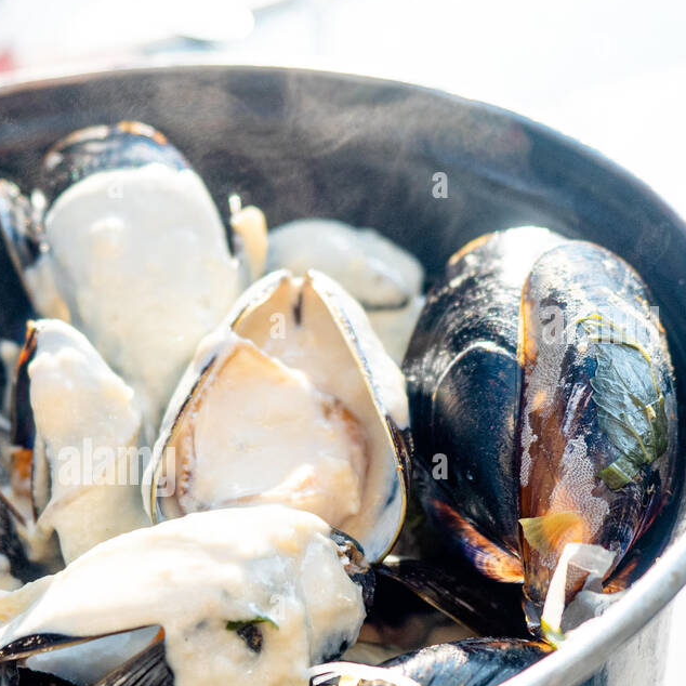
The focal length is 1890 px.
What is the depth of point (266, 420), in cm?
29.6
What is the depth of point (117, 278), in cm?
32.6
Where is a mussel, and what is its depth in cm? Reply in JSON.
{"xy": [181, 627], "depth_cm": 26.2}
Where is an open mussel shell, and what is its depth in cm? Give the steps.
Pixel: (542, 410)
Opposite edges: (528, 227), (556, 627)
Size in pixels = sqrt((556 - 528)**2 + (627 - 227)**2) = 401 px
Physical size ~ 6.0 cm
Depth = focal length * physical size / size in pixels = 1890 * 6.0 / 401 = 28.3 cm
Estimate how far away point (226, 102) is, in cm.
34.7
